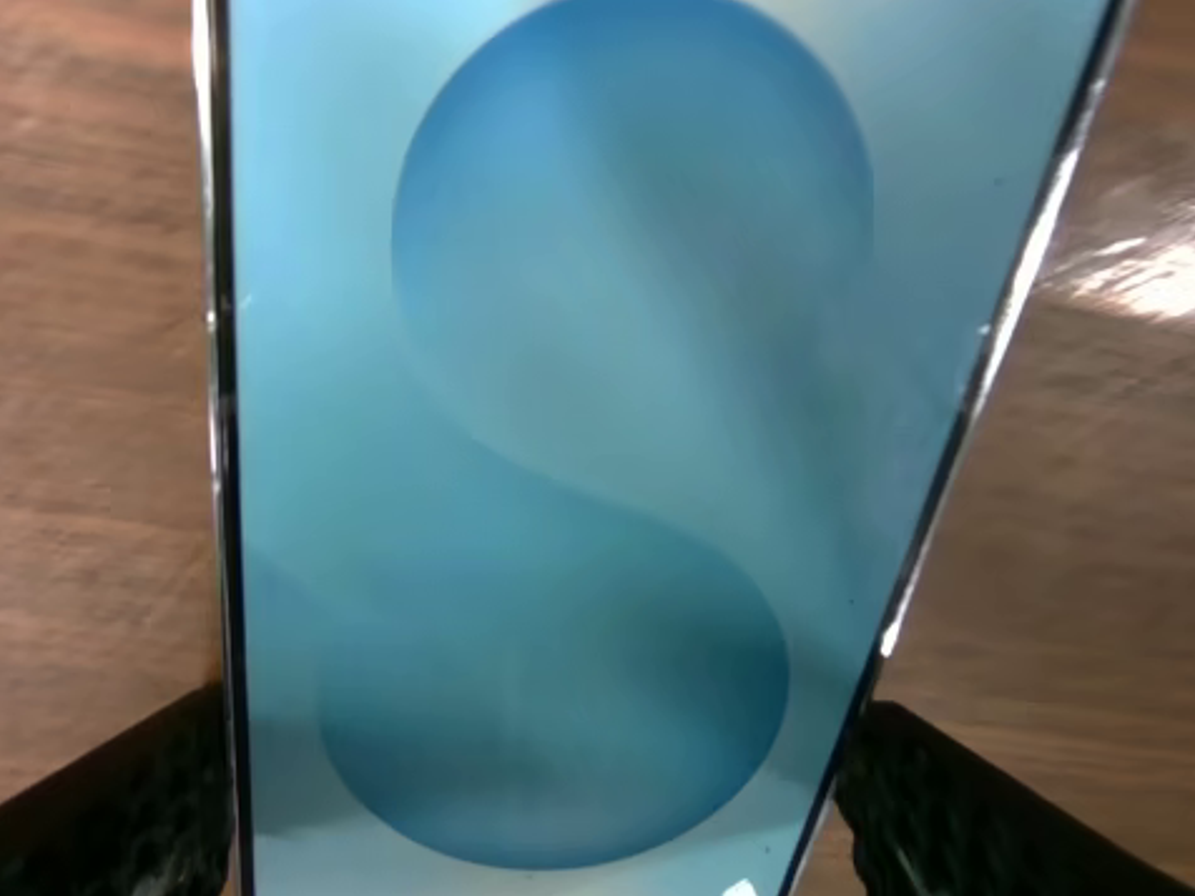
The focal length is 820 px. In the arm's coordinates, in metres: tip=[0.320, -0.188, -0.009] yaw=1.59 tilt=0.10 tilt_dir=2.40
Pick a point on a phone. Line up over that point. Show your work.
Phone: pixel (628, 234)
Where the gripper would land: (545, 740)
Gap right in the picture: about 0.008 m
Gap up in the picture: about 0.058 m
Picture right, in the arm's axes = (cos(yaw), sin(yaw)) = (cos(1.59), sin(1.59)) = (-0.019, 1.000)
Picture up, in the arm's axes = (-sin(yaw), cos(yaw)) = (-1.000, -0.019)
Move = gap right * picture right + gap up * picture up = 0.008 * (-0.019, 1.000) + 0.058 * (-1.000, -0.019) = (-0.058, 0.007) m
Goal = tip + move = (0.320, -0.188) + (-0.058, 0.007) = (0.262, -0.181) m
Distance to move = sqrt((-0.058)^2 + 0.007^2) = 0.058 m
Lined up to begin with (within 0.02 m)? 0.058 >= 0.02, so no
